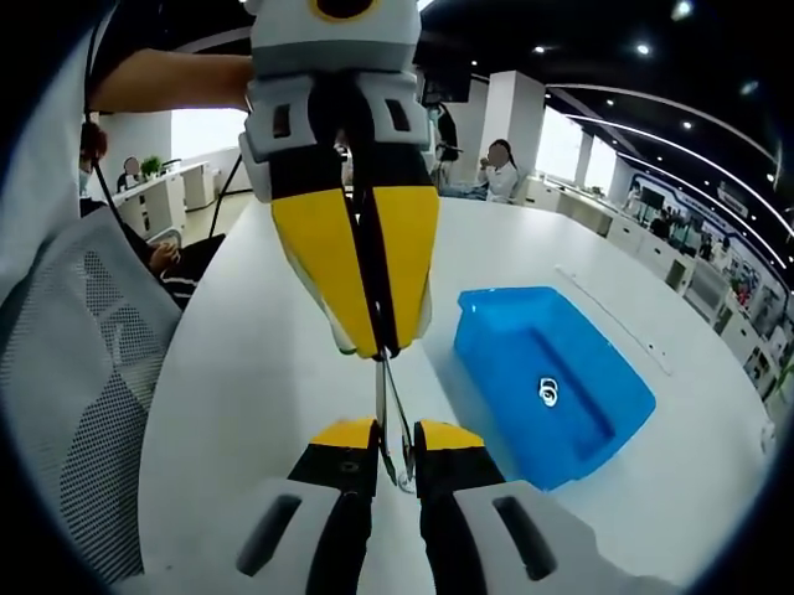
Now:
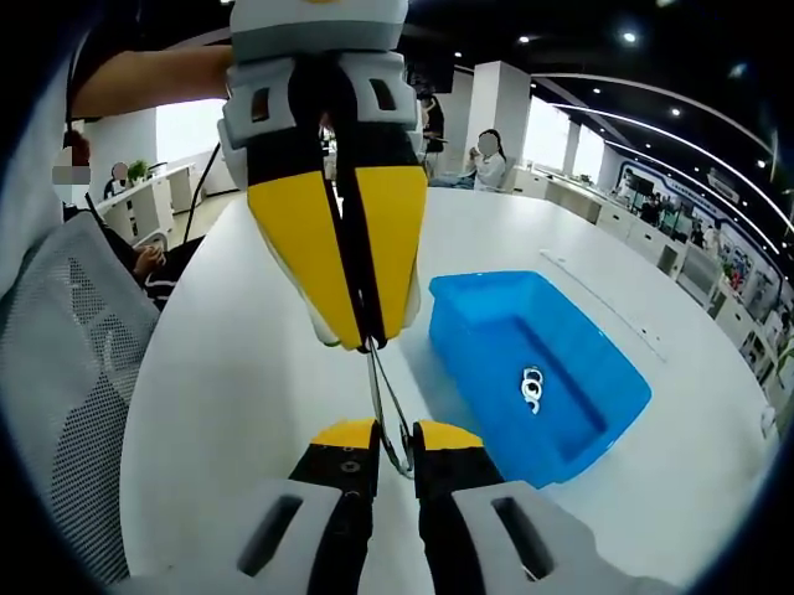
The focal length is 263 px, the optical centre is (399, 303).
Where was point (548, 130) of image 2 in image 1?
[561, 141]
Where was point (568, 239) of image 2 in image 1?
[581, 255]
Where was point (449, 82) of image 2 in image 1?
[466, 91]
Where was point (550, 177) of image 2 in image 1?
[562, 189]
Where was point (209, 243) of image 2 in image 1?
[228, 245]
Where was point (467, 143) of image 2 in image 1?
[480, 152]
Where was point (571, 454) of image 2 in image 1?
[582, 457]
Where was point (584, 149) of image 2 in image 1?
[597, 161]
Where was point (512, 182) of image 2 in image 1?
[525, 193]
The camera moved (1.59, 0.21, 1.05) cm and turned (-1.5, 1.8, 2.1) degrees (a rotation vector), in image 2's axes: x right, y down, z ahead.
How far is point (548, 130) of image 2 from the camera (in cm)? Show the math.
Same point in image 1: (561, 141)
Lens distortion: too large to triangulate
Depth: about 363.9 cm
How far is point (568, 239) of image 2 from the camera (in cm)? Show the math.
Same point in image 1: (581, 255)
Lens distortion: too large to triangulate
Depth: about 52.5 cm
